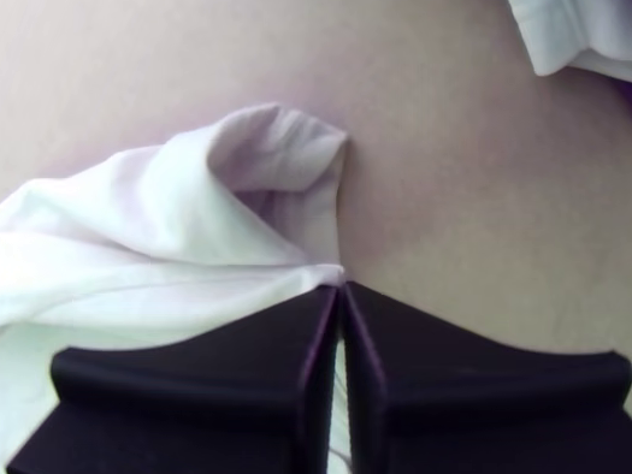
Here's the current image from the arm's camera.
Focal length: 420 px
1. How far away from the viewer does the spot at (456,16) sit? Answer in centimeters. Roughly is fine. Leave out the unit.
13
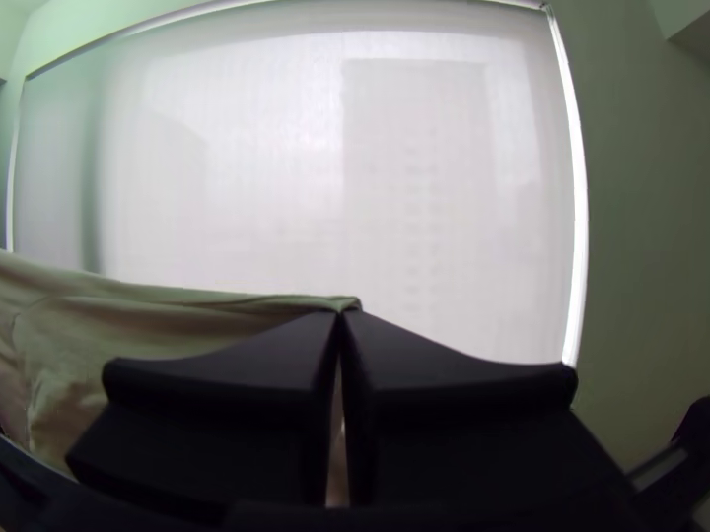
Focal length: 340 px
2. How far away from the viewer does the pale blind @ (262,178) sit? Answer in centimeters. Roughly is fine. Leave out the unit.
72
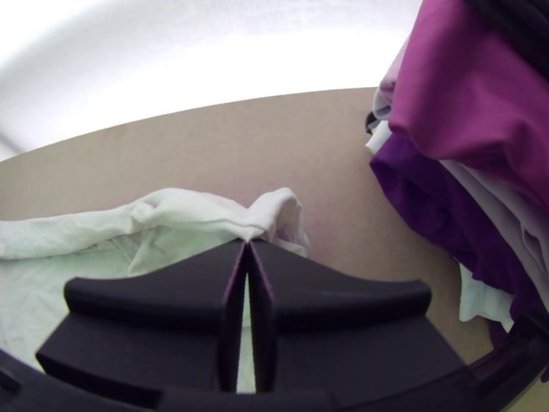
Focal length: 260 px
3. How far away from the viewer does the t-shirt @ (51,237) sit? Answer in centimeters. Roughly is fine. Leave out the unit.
19
